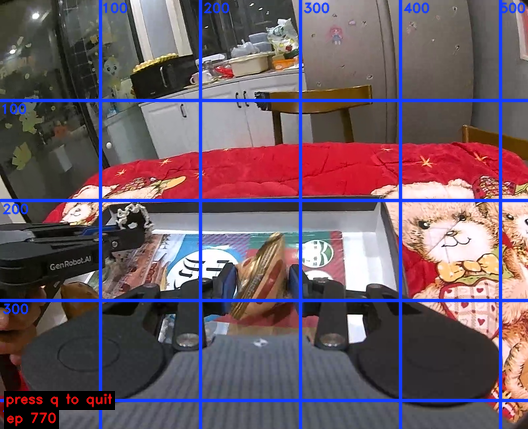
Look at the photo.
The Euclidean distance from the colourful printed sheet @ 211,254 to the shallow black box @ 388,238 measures 15.6 centimeters.
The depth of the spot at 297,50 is 140.1 centimeters.
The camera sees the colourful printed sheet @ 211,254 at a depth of 22.6 centimeters.
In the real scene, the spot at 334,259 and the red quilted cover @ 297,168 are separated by 18.1 centimeters, point to point.
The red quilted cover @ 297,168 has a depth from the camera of 34.4 centimeters.
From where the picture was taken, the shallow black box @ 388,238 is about 17.1 centimeters away.
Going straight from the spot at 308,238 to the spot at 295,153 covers 20.4 centimeters.
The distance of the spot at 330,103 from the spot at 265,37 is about 111.8 centimeters.
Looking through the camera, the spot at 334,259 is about 19.4 centimeters away.
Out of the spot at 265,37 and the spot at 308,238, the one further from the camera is the spot at 265,37.
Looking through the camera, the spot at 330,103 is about 83.0 centimeters away.
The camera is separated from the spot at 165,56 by 155.4 centimeters.
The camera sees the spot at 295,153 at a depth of 38.5 centimeters.
